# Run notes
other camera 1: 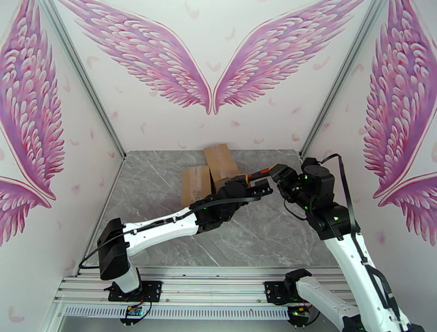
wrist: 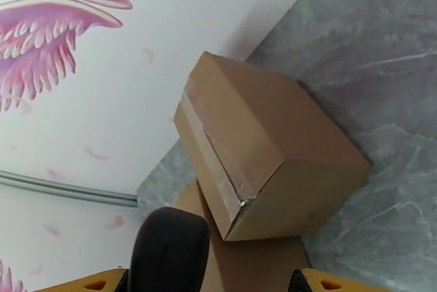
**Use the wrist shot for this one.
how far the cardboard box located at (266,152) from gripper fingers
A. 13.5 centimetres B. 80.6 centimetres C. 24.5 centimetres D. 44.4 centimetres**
C

